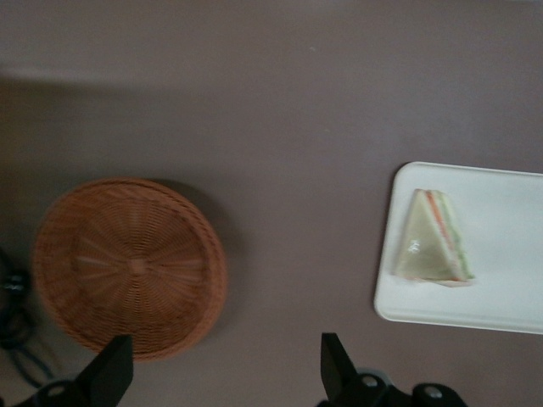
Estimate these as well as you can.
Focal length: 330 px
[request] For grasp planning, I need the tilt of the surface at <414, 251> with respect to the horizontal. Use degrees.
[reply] 11
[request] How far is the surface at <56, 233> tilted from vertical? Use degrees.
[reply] 33
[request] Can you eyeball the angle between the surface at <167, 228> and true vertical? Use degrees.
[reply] 84
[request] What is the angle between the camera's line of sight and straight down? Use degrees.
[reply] 8
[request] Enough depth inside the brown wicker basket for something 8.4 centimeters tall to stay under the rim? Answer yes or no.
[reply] no
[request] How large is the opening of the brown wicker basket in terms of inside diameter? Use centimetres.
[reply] 26.5
